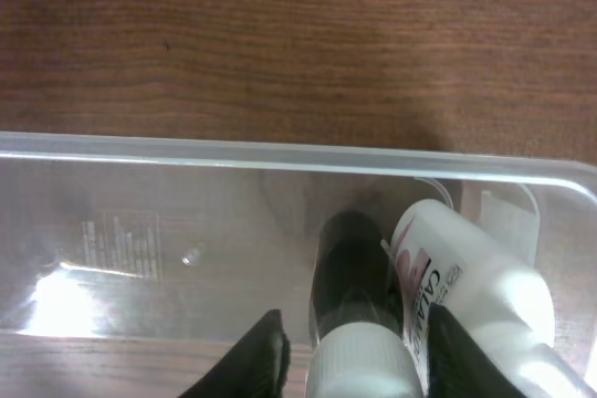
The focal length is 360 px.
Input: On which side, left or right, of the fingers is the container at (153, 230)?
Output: left
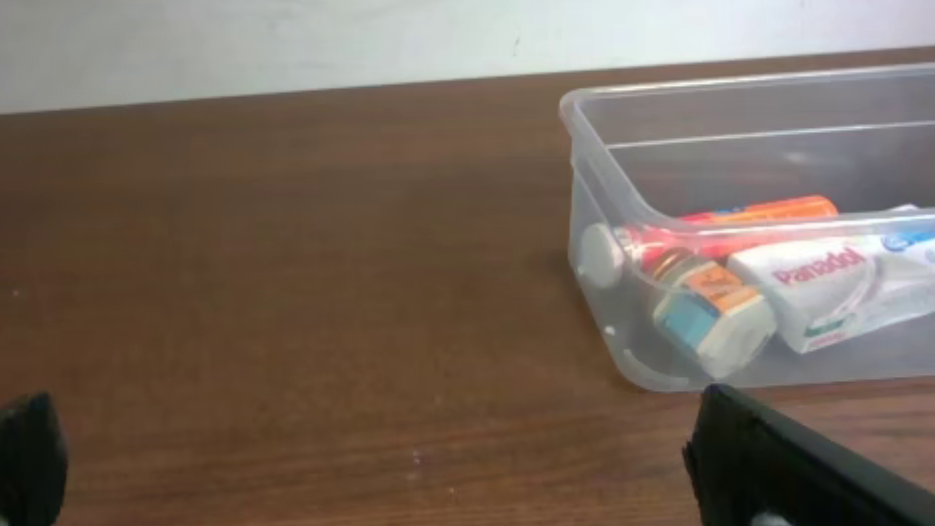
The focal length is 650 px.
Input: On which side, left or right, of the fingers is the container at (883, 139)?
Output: right
